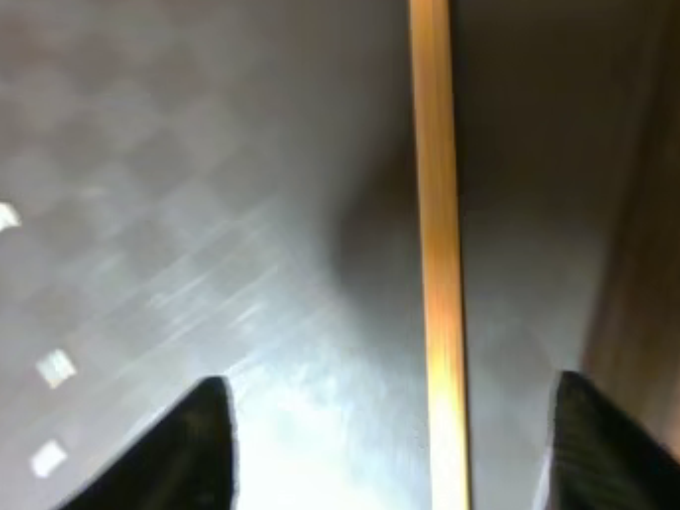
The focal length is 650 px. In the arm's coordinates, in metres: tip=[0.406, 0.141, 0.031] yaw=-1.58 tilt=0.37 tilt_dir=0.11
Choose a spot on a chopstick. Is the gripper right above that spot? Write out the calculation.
Chopstick: at (429, 137)
Going straight down, the gripper lands at: (406, 354)
Offset right in the picture ≈ 0.005 m
Offset up in the picture ≈ 0.044 m
Picture right, in the arm's axes = (cos(yaw), sin(yaw)) = (cos(-1.58), sin(-1.58)) = (-0.009, -1.000)
Picture up, in the arm's axes = (-sin(yaw), cos(yaw)) = (1.000, -0.009)
Move = offset right × picture right + offset up × picture up = 0.005 × (-0.009, -1.000) + 0.044 × (1.000, -0.009) = (0.044, -0.005) m
New position = tip + move = (0.406, 0.141) + (0.044, -0.005) = (0.450, 0.136) m
Length of the move = √(0.044² + (-0.005)²) = 0.044 m
Lined up (within 0.02 m)? 0.044 ≥ 0.02, so no
